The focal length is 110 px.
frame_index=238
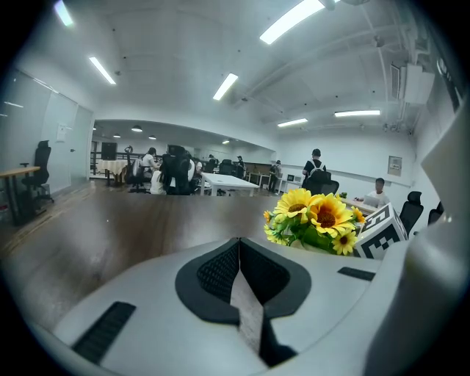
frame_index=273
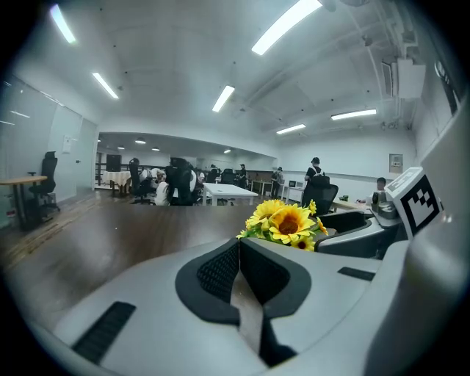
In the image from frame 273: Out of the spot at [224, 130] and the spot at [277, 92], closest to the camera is the spot at [277, 92].
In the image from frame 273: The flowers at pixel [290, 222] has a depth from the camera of 0.19 meters.
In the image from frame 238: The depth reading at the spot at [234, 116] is 3.92 meters.
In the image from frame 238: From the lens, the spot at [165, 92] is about 2.57 meters away.
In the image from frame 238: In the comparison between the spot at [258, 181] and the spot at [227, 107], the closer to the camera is the spot at [227, 107].
